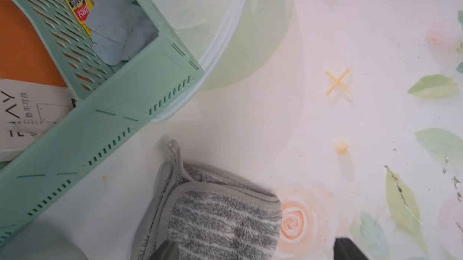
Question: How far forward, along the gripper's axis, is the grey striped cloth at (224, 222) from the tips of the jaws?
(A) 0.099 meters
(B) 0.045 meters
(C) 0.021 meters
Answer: (A) 0.099 meters

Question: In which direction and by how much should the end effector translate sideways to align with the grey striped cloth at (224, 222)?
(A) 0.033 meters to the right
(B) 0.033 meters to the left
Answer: (B) 0.033 meters to the left

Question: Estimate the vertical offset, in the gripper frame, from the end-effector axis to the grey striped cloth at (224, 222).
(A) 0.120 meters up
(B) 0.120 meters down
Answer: (B) 0.120 meters down

